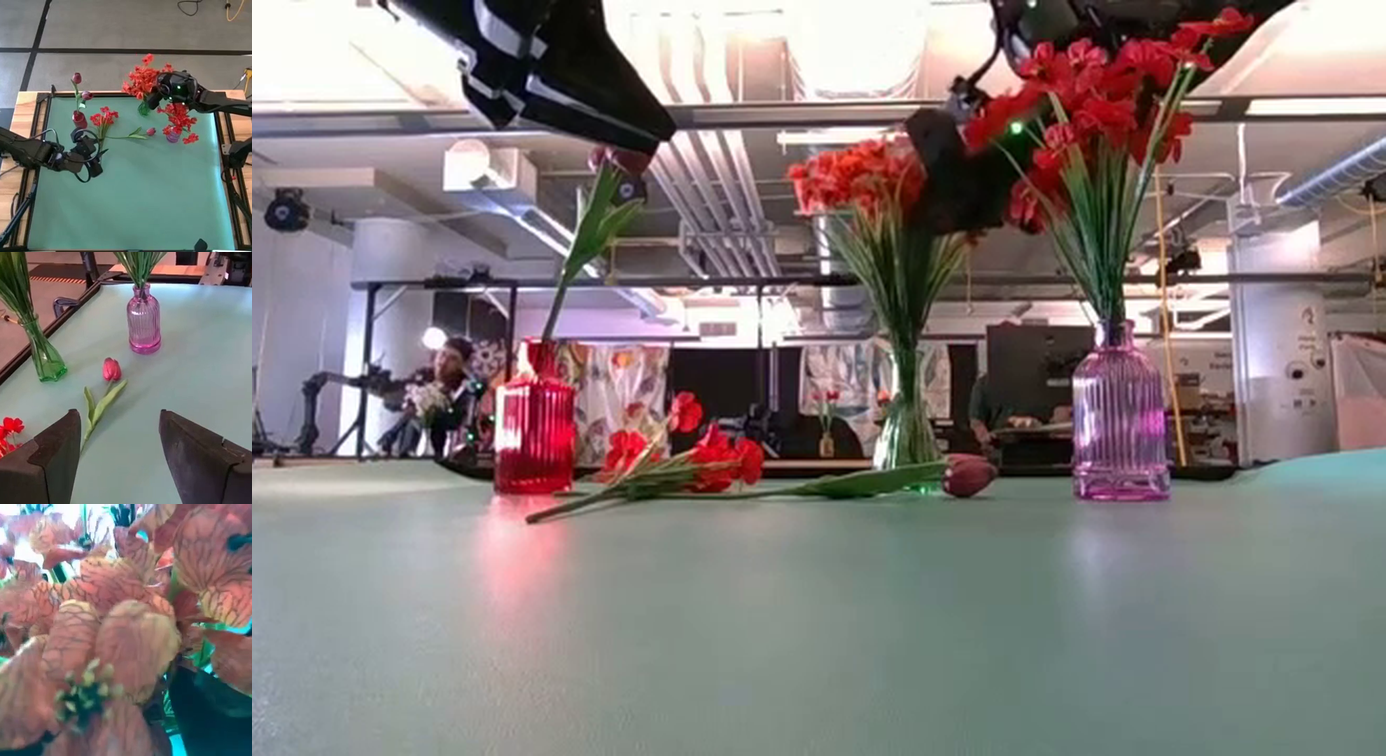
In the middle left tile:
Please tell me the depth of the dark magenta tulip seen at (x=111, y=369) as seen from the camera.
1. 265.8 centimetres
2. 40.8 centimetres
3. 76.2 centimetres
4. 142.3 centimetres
2. 40.8 centimetres

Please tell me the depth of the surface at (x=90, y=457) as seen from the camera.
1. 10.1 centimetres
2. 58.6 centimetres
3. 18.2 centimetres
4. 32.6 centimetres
4. 32.6 centimetres

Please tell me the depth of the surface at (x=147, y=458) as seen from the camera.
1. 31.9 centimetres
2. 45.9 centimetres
1. 31.9 centimetres

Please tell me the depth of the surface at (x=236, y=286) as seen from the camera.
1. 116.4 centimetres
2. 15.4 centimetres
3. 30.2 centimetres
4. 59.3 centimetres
4. 59.3 centimetres

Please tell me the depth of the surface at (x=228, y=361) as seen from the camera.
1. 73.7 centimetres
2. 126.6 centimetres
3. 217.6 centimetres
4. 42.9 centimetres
4. 42.9 centimetres

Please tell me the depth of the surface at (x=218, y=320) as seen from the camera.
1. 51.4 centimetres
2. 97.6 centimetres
1. 51.4 centimetres

